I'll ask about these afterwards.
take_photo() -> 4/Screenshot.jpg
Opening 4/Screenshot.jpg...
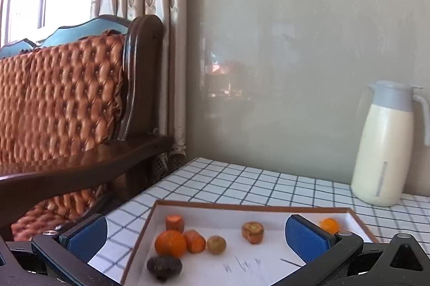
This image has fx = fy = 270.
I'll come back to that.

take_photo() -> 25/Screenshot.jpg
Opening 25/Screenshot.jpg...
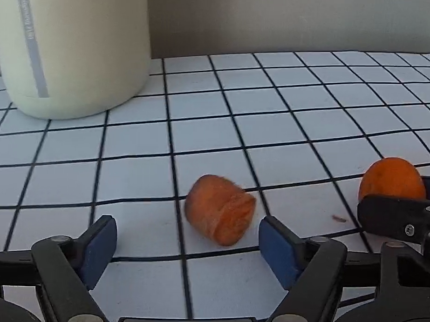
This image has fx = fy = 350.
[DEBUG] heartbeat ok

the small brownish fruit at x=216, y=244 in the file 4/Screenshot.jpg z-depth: 14.5 in
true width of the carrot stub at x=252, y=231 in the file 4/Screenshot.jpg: 1.4 in
